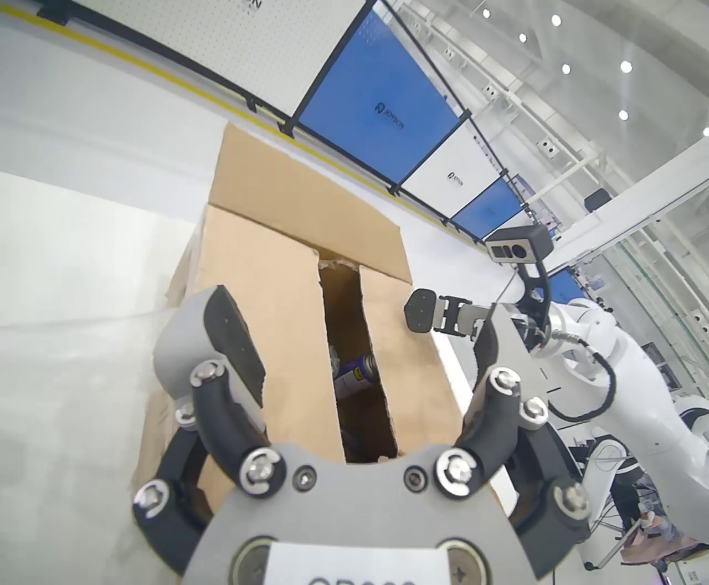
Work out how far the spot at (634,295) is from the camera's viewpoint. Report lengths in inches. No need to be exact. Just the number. 253
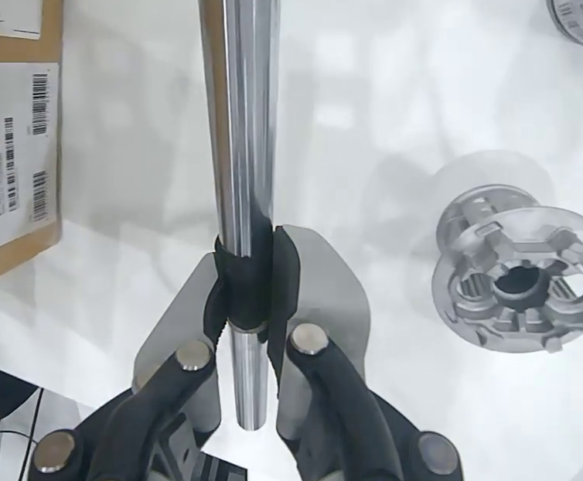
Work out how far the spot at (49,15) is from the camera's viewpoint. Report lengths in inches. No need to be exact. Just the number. 7
